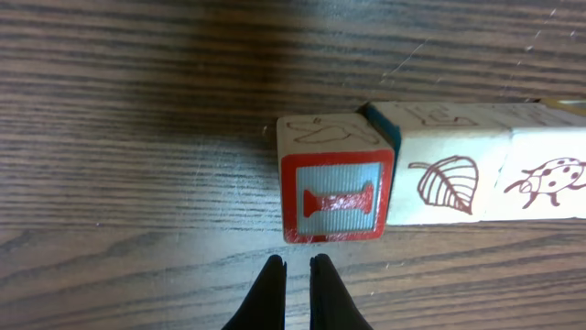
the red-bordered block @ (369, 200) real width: 3 cm
